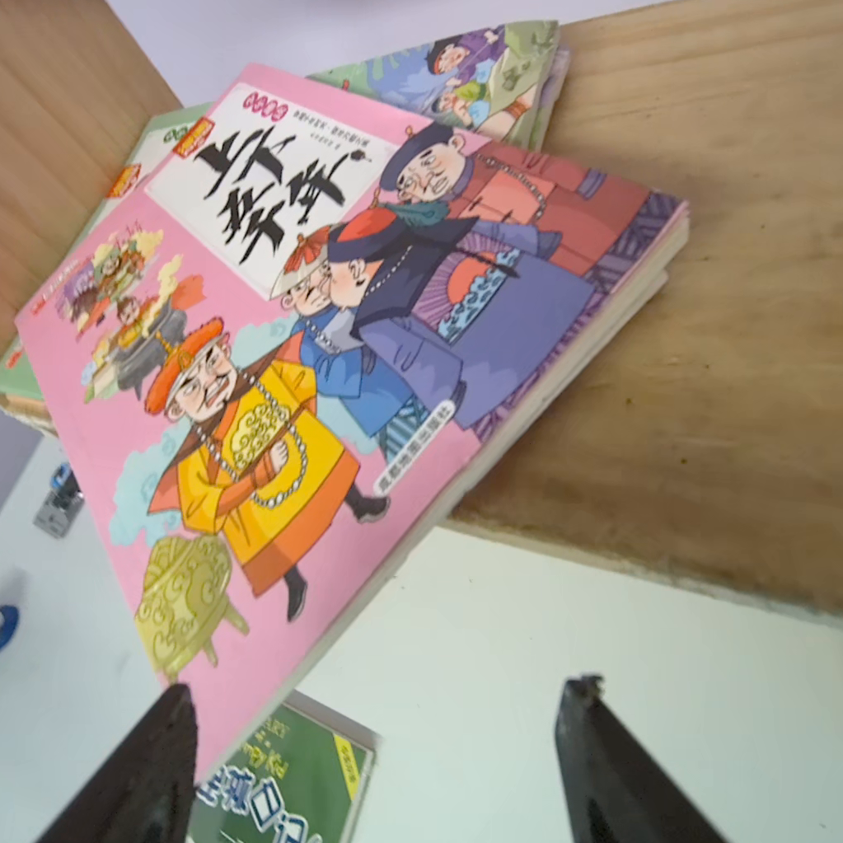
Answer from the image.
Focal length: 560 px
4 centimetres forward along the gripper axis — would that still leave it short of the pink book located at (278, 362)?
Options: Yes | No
Yes
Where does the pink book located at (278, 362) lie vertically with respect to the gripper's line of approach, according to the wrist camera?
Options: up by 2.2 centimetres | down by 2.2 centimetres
up by 2.2 centimetres
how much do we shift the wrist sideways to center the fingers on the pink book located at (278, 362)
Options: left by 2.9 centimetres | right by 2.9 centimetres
left by 2.9 centimetres
